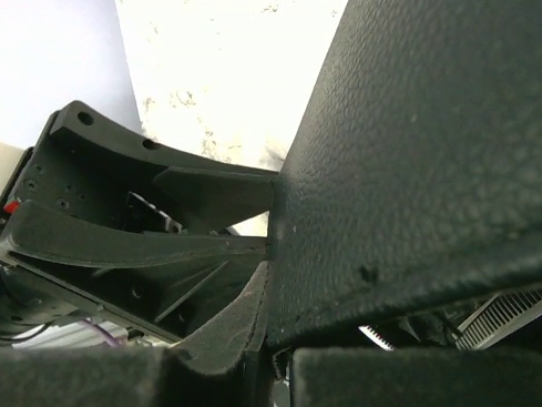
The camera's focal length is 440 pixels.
what depth is the spot at (169, 43) at
In millimeters, please. Roughly is fine.
=> 408mm
Looking at this photo, is the spot at (36, 250) farther from the camera than the spot at (152, 148)?
=> No
Could you estimate how far the spot at (61, 154) is from the camera in millimeters? Roughly is fine.
=> 212mm
The spot at (47, 194) is how far from the camera in millimeters? Roughly is fine.
=> 199mm
How far from the camera would you say the spot at (145, 327) is in millimeters? Roughly is fine.
=> 213mm
